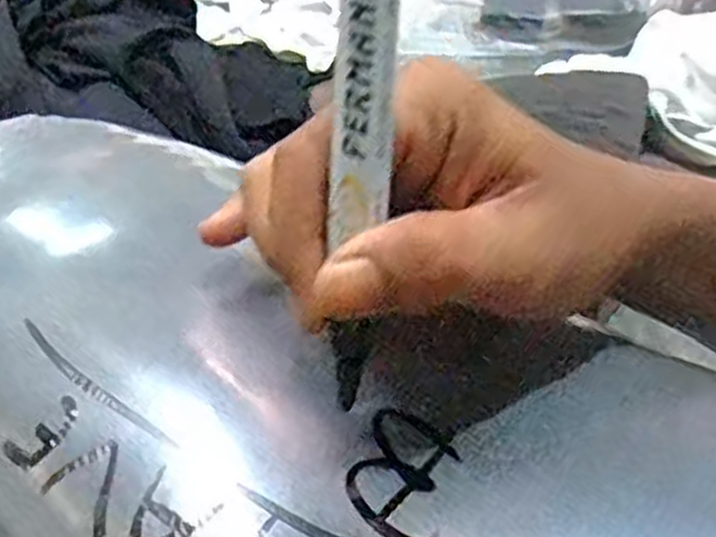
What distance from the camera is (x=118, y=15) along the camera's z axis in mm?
1250

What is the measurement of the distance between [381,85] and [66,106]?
1040 mm

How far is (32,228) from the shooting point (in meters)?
0.413

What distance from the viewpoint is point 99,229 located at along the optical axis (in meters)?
0.422

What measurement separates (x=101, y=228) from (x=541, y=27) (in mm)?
1392

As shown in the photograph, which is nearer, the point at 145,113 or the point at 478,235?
the point at 478,235

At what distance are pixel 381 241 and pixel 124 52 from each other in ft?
3.672

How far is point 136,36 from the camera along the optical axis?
1239 millimetres

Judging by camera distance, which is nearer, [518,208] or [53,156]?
[518,208]

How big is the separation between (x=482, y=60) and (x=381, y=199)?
1.527 m

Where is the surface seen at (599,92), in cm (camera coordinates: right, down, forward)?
(32.1, -23.5, 113.3)

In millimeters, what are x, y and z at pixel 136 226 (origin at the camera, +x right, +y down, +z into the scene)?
(-117, -22, 427)

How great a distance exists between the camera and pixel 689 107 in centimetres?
117.0

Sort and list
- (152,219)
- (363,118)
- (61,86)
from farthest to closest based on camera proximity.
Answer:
1. (61,86)
2. (152,219)
3. (363,118)

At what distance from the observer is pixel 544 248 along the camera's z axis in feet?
0.708

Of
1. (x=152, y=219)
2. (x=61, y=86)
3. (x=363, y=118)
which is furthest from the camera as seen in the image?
(x=61, y=86)

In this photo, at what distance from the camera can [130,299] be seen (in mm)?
409

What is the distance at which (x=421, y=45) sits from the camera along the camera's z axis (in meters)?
1.620

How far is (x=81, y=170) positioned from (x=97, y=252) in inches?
2.05

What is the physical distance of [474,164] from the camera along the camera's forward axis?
0.715 feet

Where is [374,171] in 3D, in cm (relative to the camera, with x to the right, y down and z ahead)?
(0.4, -2.3, 20.1)

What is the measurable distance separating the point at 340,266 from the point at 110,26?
3.791 ft

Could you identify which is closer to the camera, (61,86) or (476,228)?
(476,228)
